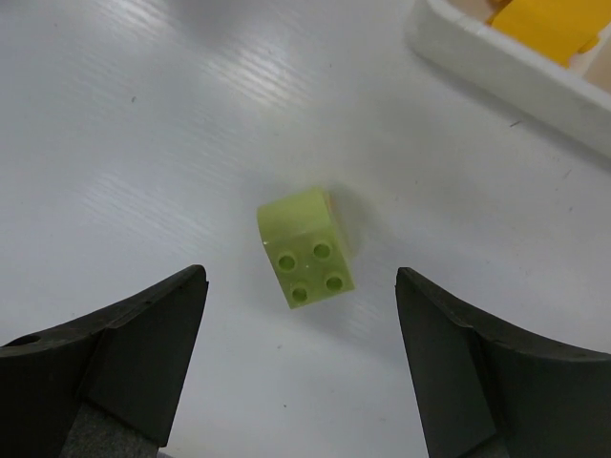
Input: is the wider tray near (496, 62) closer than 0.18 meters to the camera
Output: Yes.
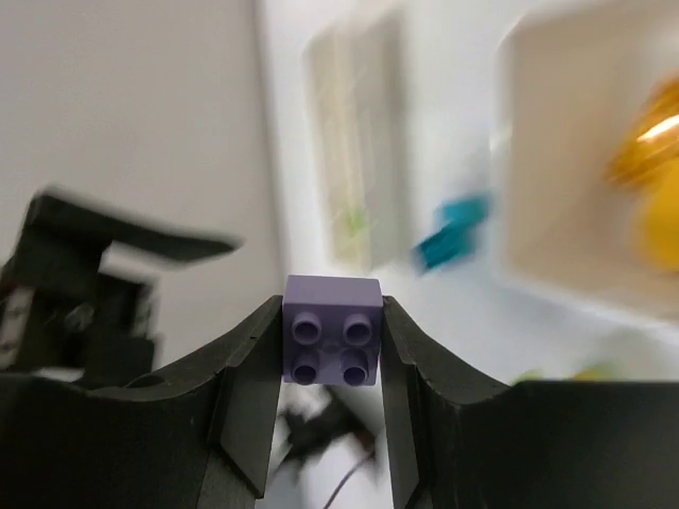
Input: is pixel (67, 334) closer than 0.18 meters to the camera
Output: No.
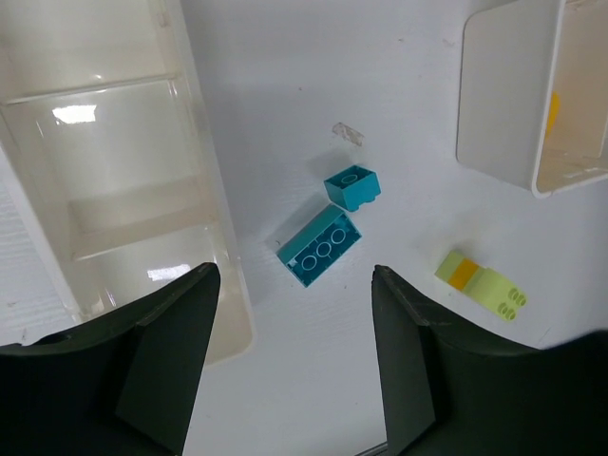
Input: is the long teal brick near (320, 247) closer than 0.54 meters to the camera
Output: Yes.
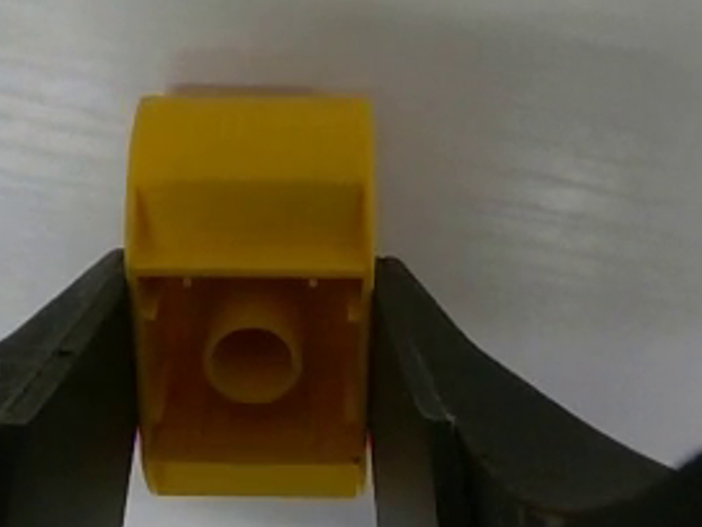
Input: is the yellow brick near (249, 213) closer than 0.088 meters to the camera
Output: No.
